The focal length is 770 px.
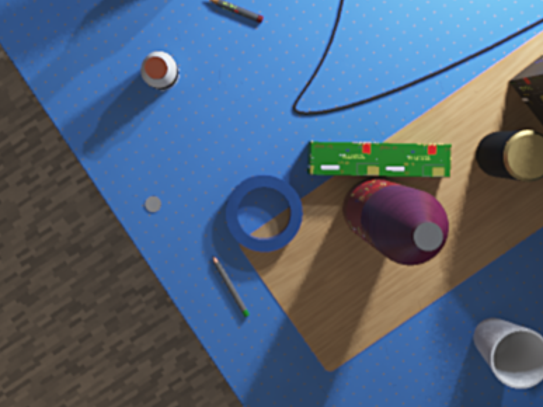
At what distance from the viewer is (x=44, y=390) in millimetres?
1724

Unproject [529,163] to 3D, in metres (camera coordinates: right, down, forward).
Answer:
(0.330, -0.052, 1.003)

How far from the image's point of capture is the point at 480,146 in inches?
43.33

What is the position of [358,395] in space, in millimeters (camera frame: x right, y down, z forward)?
(126, 279, 1145)

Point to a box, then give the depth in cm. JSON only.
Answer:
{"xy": [379, 159], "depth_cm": 107.6}

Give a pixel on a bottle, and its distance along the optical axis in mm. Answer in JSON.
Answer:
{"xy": [159, 70], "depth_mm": 991}

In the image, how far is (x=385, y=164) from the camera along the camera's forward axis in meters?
1.08

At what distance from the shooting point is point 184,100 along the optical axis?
1.09 meters

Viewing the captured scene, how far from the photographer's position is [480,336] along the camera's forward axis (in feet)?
3.64

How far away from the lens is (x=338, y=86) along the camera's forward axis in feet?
3.62

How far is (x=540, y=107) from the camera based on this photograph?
3.541 feet

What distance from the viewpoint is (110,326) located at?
1720 millimetres
